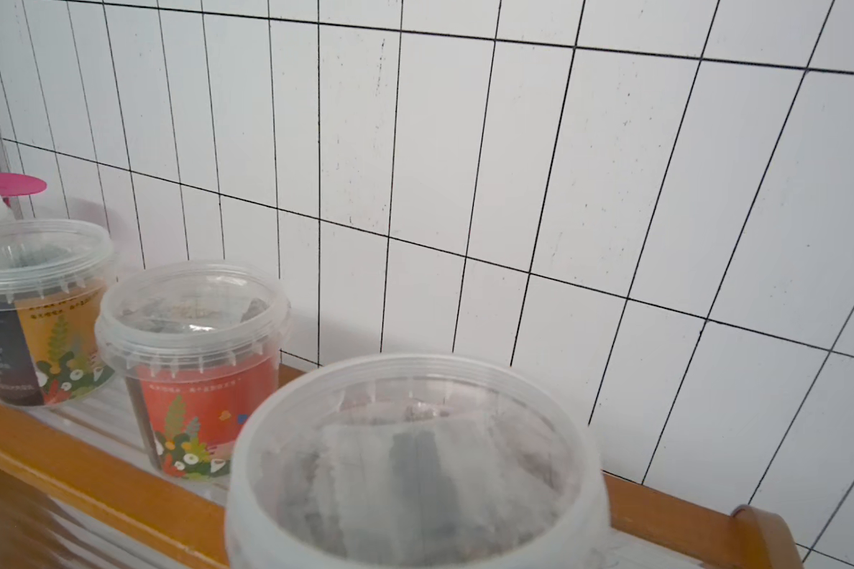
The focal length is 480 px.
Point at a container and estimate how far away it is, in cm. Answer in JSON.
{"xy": [21, 277], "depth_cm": 19.5}
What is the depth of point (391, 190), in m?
0.436
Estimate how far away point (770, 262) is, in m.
0.333
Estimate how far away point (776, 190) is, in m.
0.317
